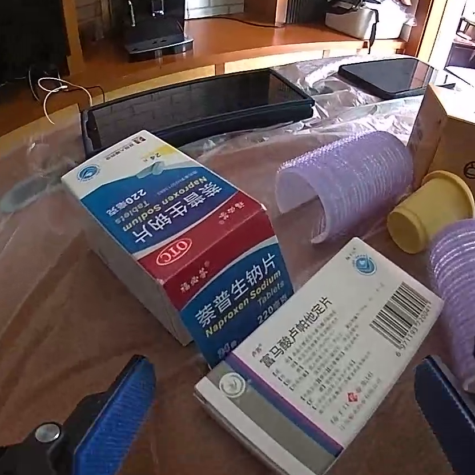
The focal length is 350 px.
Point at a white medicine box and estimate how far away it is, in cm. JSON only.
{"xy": [321, 366], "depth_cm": 11.4}
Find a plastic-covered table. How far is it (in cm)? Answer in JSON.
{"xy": [1, 354], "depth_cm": 11.3}
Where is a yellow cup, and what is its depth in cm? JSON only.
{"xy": [430, 212], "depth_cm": 15.4}
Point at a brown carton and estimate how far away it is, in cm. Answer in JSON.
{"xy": [470, 155], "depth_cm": 17.0}
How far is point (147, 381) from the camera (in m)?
0.105
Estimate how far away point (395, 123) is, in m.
0.248
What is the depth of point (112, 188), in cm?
11.5
